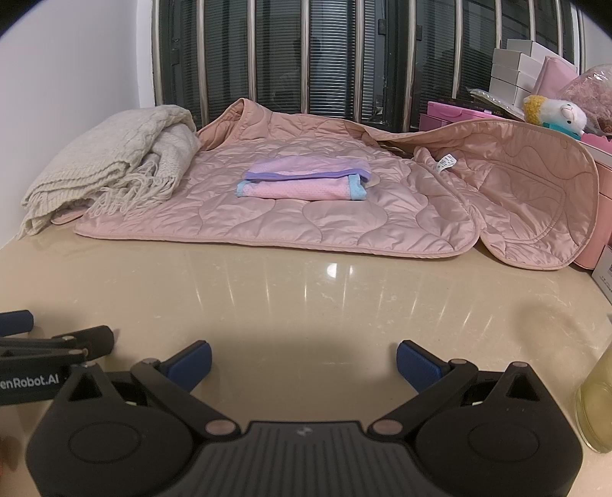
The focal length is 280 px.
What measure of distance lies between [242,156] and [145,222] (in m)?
0.27

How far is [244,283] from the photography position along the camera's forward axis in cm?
20.9

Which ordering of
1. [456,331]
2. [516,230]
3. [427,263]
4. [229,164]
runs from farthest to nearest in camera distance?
[229,164] > [516,230] > [427,263] > [456,331]

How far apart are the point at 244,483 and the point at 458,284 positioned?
0.708 feet

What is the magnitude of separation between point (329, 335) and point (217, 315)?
0.07 metres

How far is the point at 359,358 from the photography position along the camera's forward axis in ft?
0.51

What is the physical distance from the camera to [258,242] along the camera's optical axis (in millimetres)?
244

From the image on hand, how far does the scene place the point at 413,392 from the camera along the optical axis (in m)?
0.13

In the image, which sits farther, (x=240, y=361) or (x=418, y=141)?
(x=418, y=141)

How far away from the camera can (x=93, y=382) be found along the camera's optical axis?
6.2 cm

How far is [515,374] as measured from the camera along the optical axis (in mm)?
65

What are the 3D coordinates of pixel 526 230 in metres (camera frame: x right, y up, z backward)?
(0.272, 0.057, -0.269)

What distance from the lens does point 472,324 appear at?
0.17 meters

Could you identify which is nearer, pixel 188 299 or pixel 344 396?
pixel 344 396

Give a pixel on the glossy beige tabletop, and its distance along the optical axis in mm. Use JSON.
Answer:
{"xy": [306, 301], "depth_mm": 192}

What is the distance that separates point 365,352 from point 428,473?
4.66 inches

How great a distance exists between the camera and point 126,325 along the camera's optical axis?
17.0 cm

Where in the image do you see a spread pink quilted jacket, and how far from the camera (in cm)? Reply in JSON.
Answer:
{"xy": [291, 218], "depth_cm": 27.0}

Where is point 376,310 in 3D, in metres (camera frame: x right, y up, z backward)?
(0.047, -0.022, -0.185)
